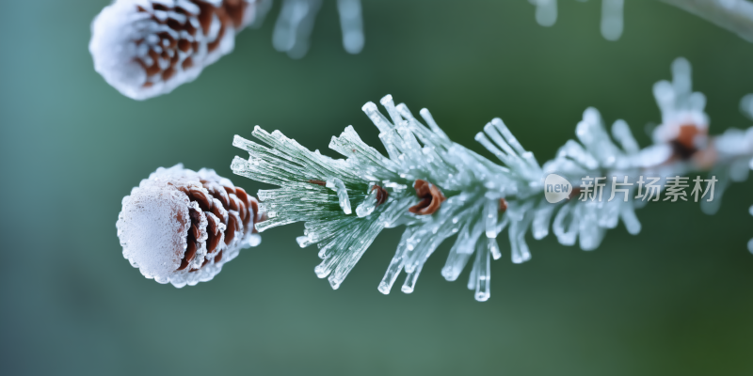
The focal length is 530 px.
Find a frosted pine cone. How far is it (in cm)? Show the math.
Position in the image: (185, 225)
Endpoints: (118, 236), (259, 213)
Span in the image = √((259 − 118)² + (236 − 213)²) = 143 px
Physical span ≈ 3.2 cm
Depth = focal length × physical span ÷ span in the image = 530 × 3.2 ÷ 143 = 11.9 cm
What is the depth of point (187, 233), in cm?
11.7
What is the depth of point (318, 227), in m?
0.121
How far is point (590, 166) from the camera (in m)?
0.105
